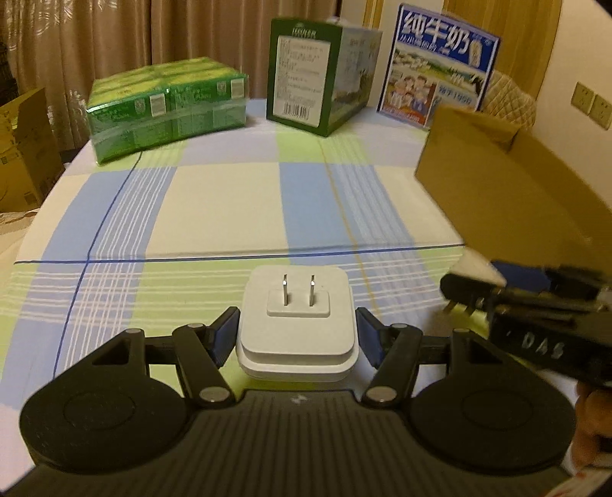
To centre the cardboard box at (515, 204) in the photo, should the cardboard box at (515, 204) be slid left or right, as seen from the camera?
left
If the cardboard box at (515, 204) slid sideways at a constant speed, which way, right or left, would get it out of the photo later?
left
